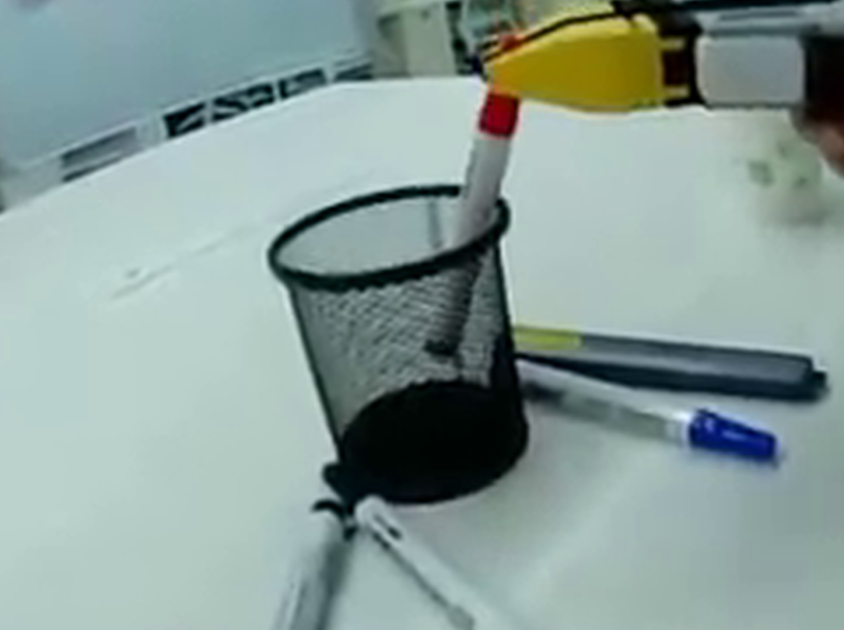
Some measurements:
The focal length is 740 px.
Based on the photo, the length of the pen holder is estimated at 0.12 m.
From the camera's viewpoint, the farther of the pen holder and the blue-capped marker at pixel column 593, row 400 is the blue-capped marker.
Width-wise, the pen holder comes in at 0.07 m.
